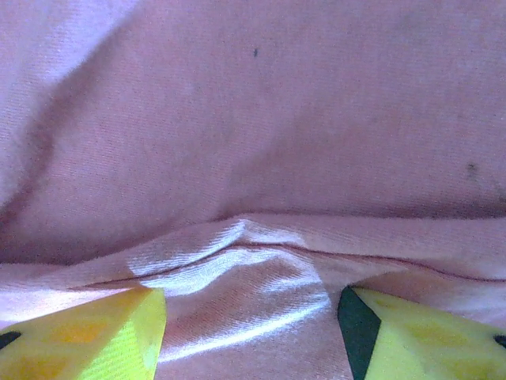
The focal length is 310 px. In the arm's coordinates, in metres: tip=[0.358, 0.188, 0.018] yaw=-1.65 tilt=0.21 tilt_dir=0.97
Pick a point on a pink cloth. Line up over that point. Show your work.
Pink cloth: pixel (250, 158)
Spot straight below the gripper: (257, 295)
Offset right in the image ~ -0.002 m
Offset up in the image ~ 0.044 m
Image right, in the arm's axes = (cos(yaw), sin(yaw)) = (cos(-1.65), sin(-1.65)) = (-0.079, -0.997)
Image up, in the arm's axes = (-sin(yaw), cos(yaw)) = (0.997, -0.079)
Move = offset right * image right + offset up * image up = -0.002 * (-0.079, -0.997) + 0.044 * (0.997, -0.079) = (0.044, -0.001) m
New position = tip + move = (0.358, 0.188) + (0.044, -0.001) = (0.402, 0.187) m
Distance to move = sqrt(0.044**2 + (-0.001)**2) = 0.044 m
Lined up before moving (within 0.02 m)? 0.044 >= 0.02, so no
